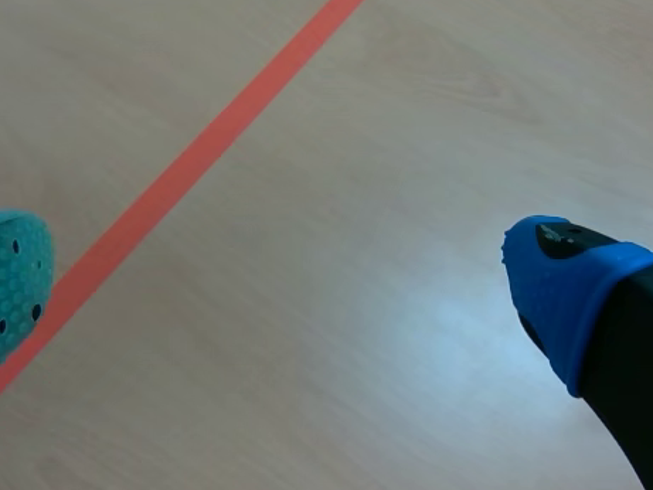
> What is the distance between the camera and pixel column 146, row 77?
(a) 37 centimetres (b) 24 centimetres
a
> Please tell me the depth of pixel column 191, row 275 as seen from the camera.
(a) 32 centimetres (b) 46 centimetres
a
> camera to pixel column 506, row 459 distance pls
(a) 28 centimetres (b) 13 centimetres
a
